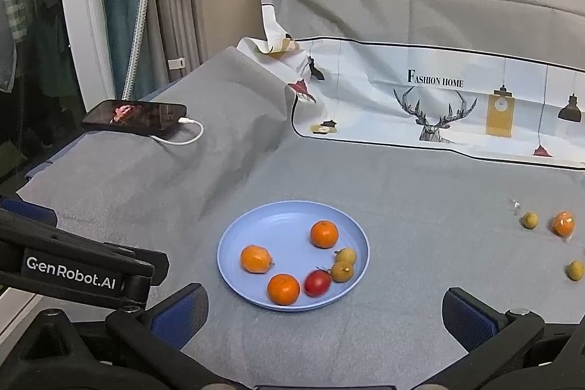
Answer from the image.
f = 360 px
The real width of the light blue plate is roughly 8 in.
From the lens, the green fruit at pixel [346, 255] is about 18 in away.
